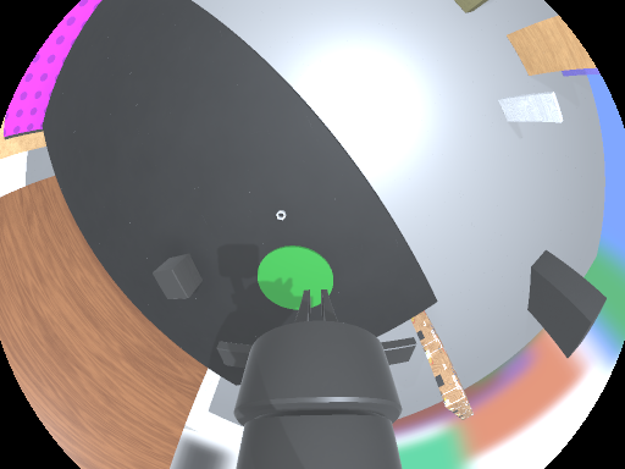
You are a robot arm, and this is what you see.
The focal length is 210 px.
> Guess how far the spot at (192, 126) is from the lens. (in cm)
19.1 cm
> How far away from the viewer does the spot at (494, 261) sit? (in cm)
123.2 cm
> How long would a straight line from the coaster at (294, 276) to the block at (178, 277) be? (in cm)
15.4 cm
